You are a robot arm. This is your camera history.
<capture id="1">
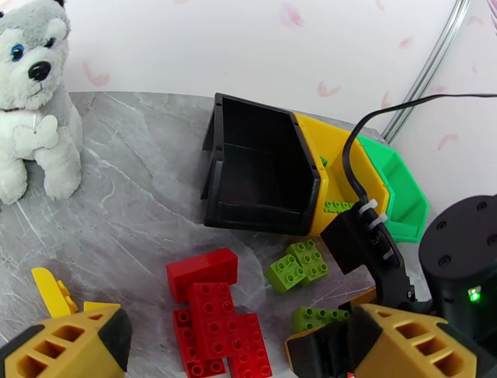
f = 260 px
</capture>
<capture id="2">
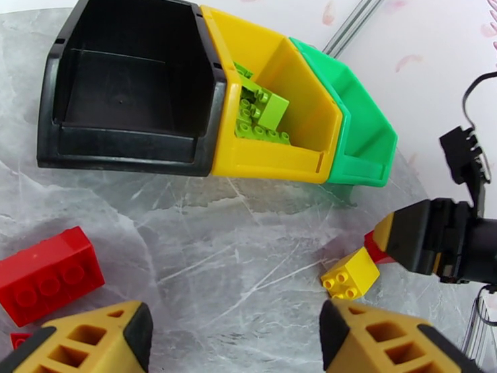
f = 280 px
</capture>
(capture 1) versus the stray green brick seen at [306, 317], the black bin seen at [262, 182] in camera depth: farther
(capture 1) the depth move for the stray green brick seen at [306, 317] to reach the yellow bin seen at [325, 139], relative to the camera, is farther
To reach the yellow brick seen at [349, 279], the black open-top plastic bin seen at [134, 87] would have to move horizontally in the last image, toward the right.
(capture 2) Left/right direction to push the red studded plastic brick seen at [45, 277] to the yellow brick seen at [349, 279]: right.
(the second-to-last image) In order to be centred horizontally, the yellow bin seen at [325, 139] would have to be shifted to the left.
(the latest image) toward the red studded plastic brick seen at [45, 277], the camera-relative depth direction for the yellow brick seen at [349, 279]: closer
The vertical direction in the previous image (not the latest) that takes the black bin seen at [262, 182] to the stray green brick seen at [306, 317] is down.
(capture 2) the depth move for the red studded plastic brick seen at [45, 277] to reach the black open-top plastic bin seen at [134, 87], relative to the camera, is farther
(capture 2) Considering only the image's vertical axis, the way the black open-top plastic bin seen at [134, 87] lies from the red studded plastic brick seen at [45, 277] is up.
